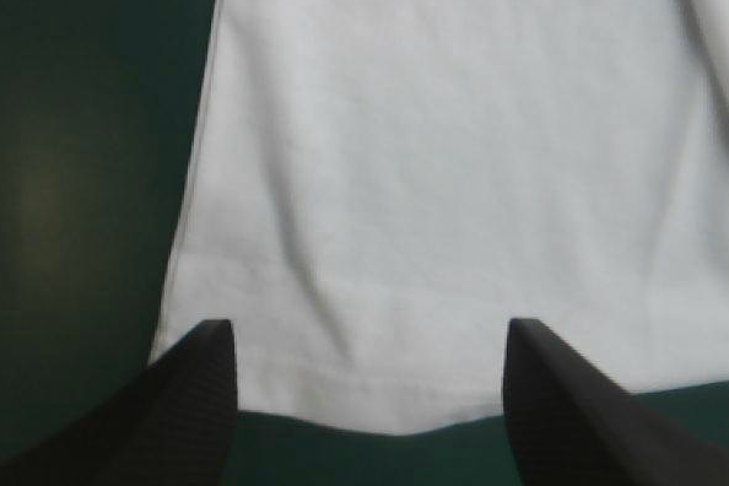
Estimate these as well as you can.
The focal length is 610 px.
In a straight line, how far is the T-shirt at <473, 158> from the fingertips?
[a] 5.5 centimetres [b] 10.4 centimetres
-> [b] 10.4 centimetres
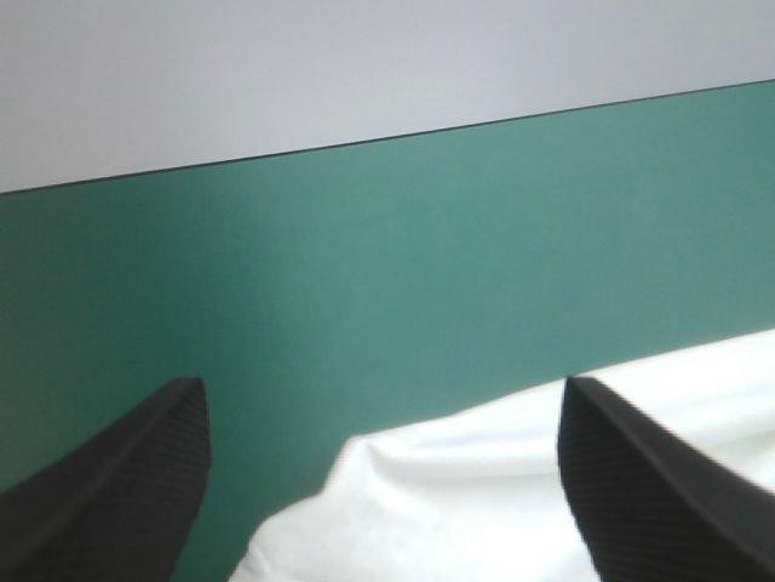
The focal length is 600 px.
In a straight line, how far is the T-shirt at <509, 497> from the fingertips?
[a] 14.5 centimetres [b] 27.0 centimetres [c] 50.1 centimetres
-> [a] 14.5 centimetres
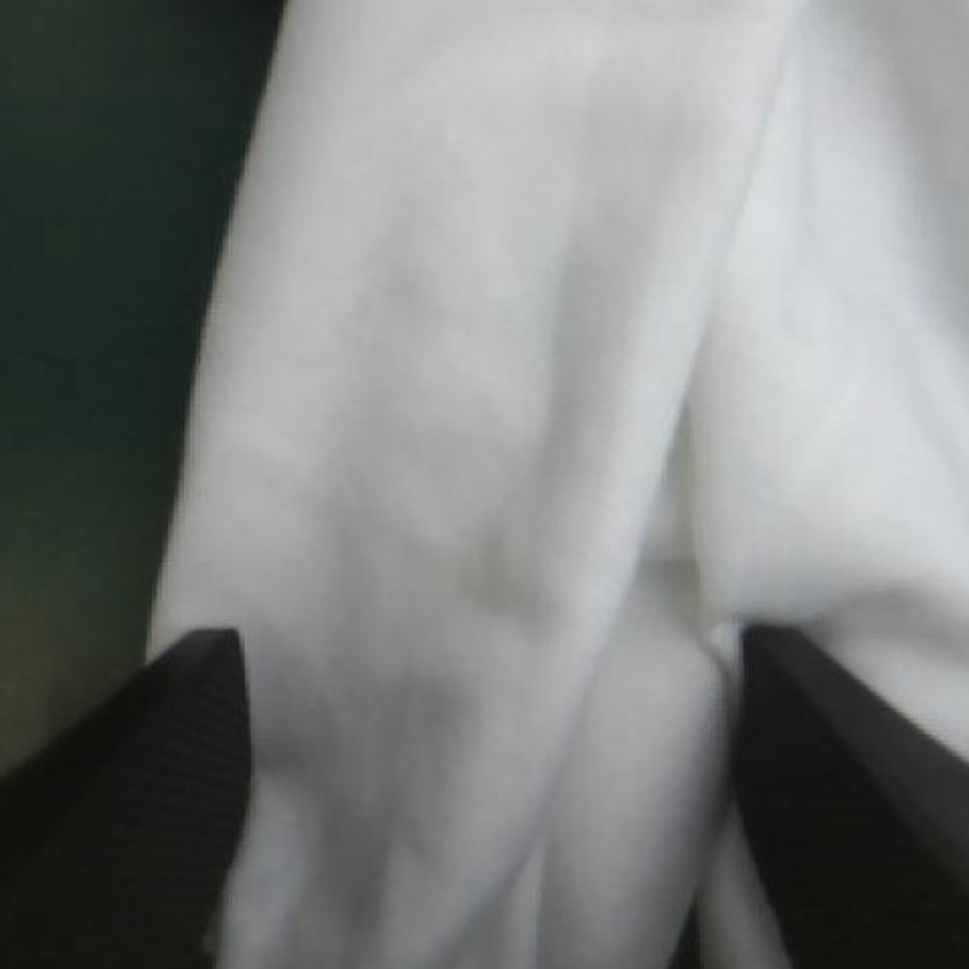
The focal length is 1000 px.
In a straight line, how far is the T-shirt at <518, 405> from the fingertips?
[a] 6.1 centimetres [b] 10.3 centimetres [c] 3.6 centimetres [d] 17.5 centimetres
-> [c] 3.6 centimetres
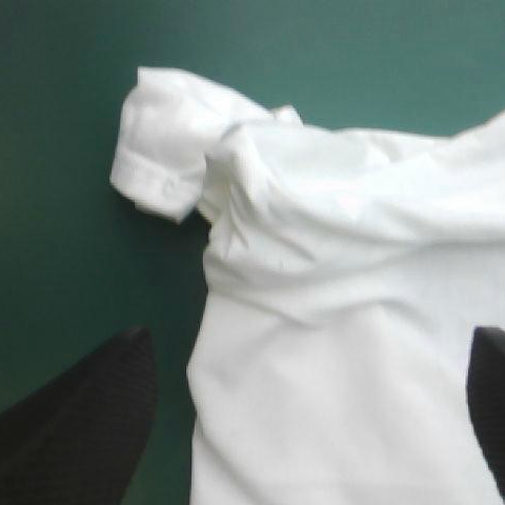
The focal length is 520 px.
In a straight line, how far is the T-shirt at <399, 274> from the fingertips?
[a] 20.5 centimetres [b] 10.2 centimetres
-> [a] 20.5 centimetres
